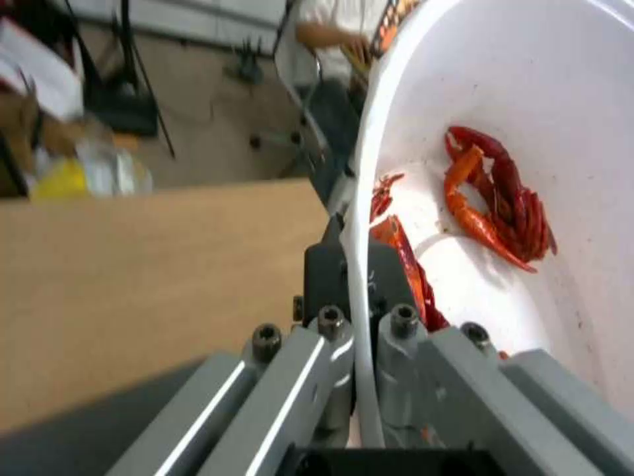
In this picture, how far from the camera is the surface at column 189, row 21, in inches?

The depth is 97.1 inches.

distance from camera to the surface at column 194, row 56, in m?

2.498 meters, roughly.

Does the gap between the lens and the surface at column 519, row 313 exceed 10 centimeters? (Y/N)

Y

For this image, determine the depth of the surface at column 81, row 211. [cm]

I'd say 49.9 centimeters.

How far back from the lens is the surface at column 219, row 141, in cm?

Somewhere near 204.6 centimeters.

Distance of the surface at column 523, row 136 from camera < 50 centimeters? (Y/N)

Y

